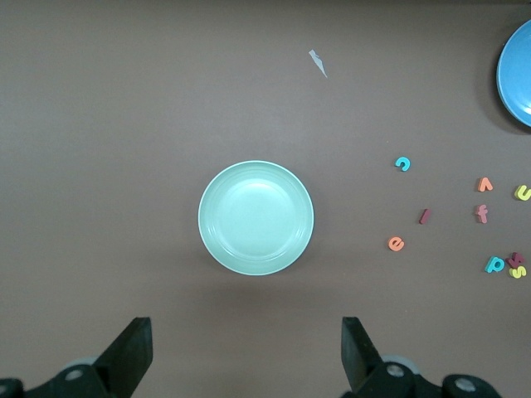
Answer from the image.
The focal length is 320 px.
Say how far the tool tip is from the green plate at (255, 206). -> The gap is 404 mm.
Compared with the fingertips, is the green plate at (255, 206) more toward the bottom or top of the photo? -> The green plate at (255, 206) is closer to the top edge than the fingertips.
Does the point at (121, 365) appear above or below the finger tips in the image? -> In the image, the point at (121, 365) is below the finger tips.
